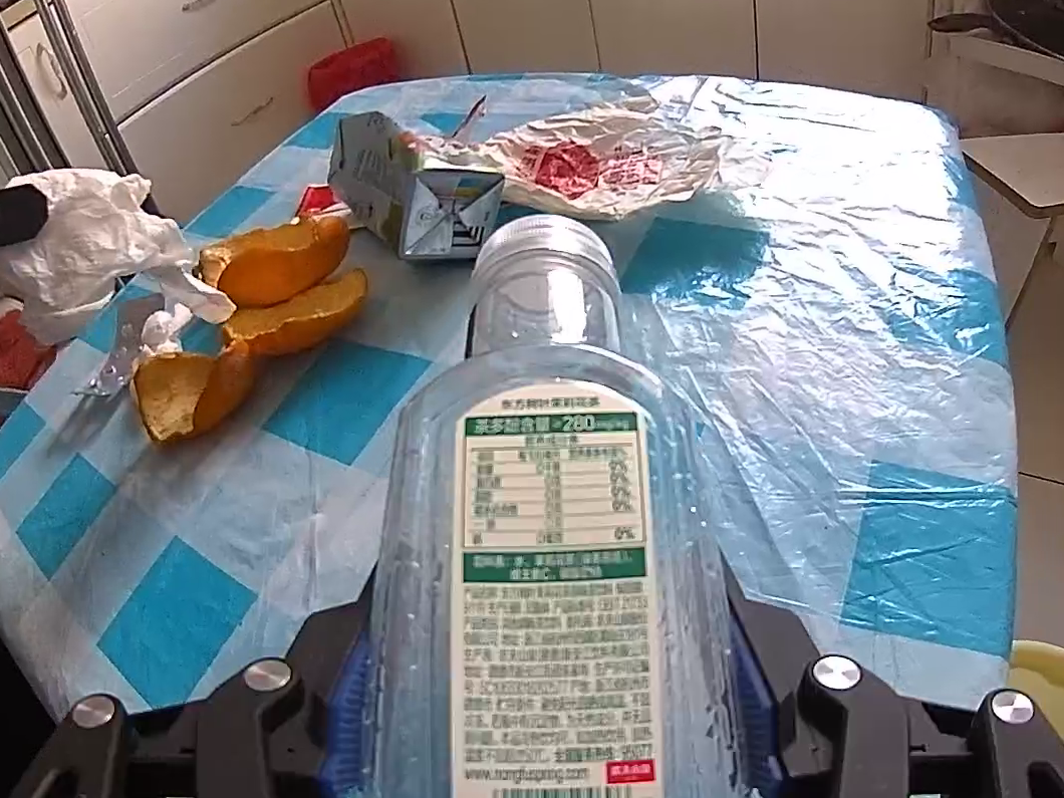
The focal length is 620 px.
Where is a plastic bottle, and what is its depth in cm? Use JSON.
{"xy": [549, 735], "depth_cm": 7.2}
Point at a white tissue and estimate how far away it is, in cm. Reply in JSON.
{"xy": [97, 237], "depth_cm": 15.4}
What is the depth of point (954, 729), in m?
0.067
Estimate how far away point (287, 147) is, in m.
0.443
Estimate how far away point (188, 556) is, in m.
0.196
